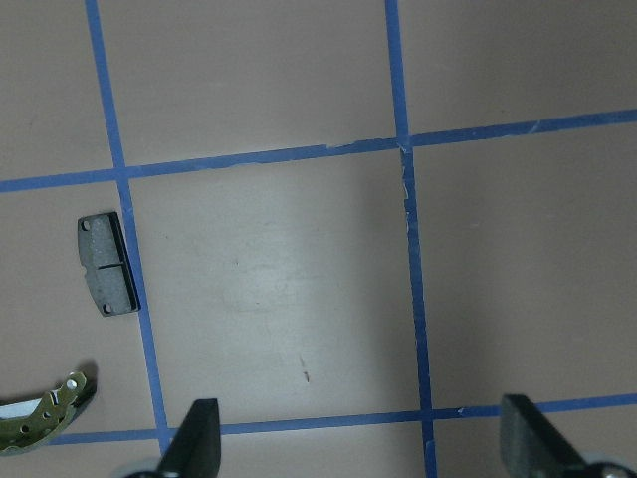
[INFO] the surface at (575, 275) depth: 0.385 m
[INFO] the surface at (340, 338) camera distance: 0.406 m
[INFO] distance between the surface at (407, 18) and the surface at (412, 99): 0.062 m
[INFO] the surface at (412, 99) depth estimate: 0.373 m
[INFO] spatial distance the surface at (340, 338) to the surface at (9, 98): 0.351 m
